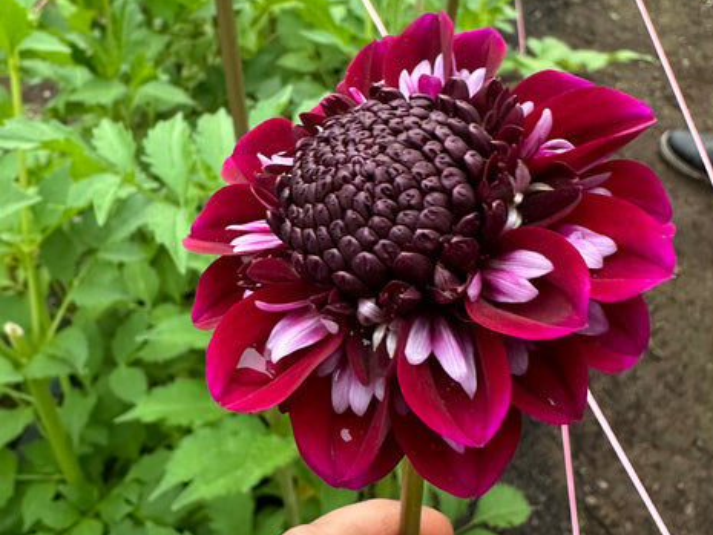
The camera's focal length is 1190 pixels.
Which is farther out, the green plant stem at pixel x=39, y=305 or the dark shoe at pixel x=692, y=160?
The more distant is the dark shoe.
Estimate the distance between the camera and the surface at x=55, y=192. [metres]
I'd estimate 0.823 meters.
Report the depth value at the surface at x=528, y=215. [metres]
I'd say 0.517 meters.
